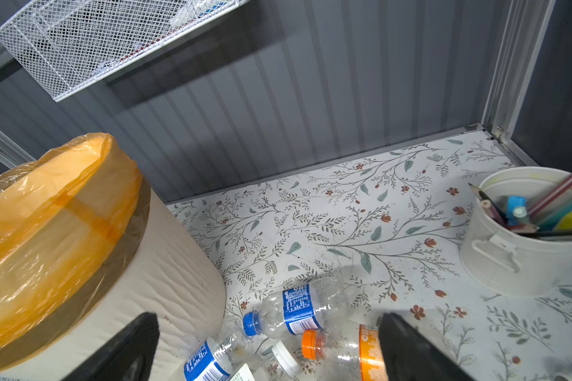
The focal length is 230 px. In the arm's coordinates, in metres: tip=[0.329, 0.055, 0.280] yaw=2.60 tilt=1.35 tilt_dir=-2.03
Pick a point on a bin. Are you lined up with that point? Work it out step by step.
Bin: at (44, 226)
Going straight down, the gripper lands: below the picture
Error right in the picture ≈ -0.181 m
Error up in the picture ≈ 0.087 m
Picture right, in the arm's axes = (cos(yaw), sin(yaw)) = (cos(2.60), sin(2.60)) = (-0.857, 0.516)
Picture up, in the arm's axes = (-sin(yaw), cos(yaw)) = (-0.516, -0.857)
Move = error right × picture right + error up × picture up = -0.181 × (-0.857, 0.516) + 0.087 × (-0.516, -0.857) = (0.110, -0.168) m
Target = tip + move = (0.329, 0.055) + (0.110, -0.168) = (0.439, -0.113) m
Distance to move = √(0.110² + (-0.168)²) = 0.201 m
Lined up (within 0.02 m)? 0.201 ≥ 0.02, so no
